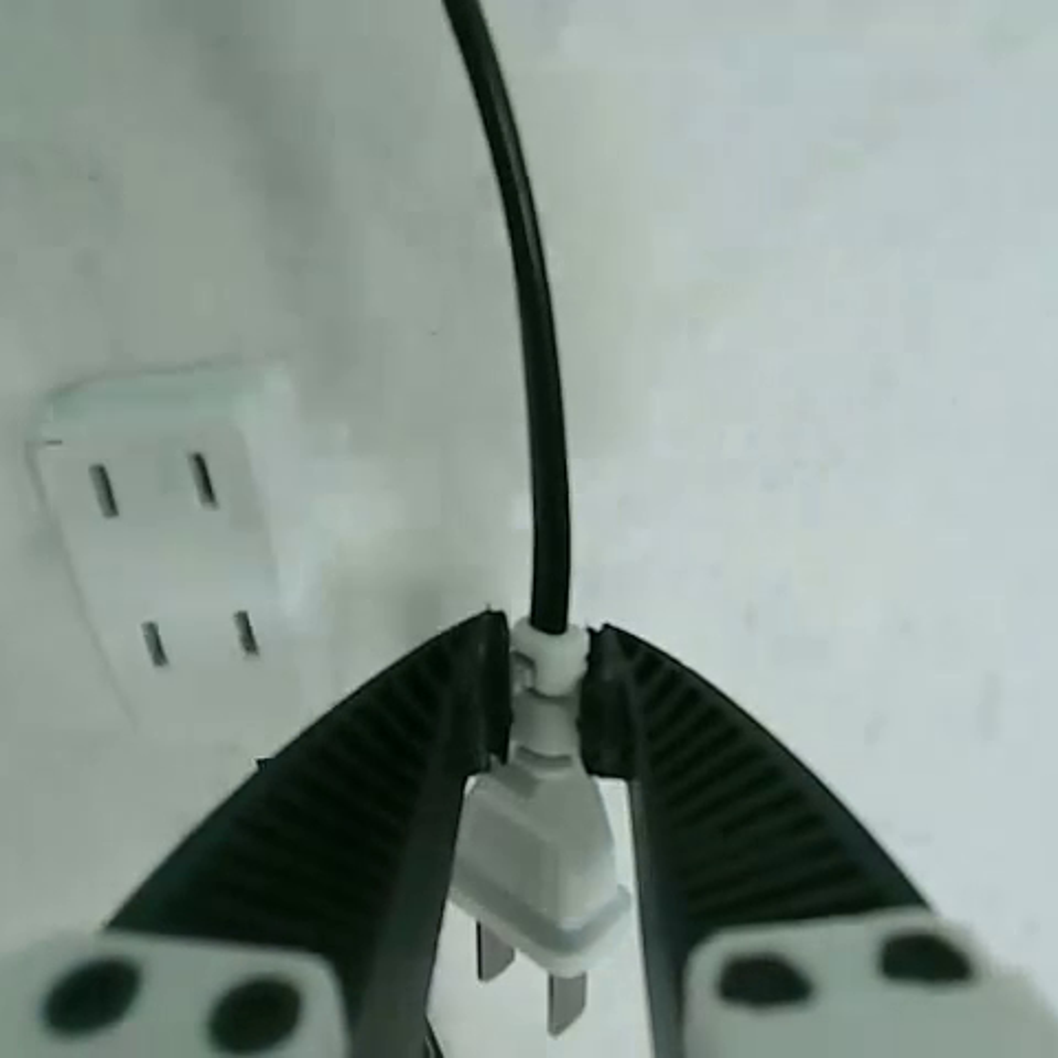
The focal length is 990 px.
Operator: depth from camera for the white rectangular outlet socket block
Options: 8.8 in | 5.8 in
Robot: 5.8 in
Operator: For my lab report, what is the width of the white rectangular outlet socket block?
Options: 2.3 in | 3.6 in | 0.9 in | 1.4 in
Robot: 1.4 in
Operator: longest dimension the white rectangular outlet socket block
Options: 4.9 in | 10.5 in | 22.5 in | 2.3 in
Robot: 2.3 in
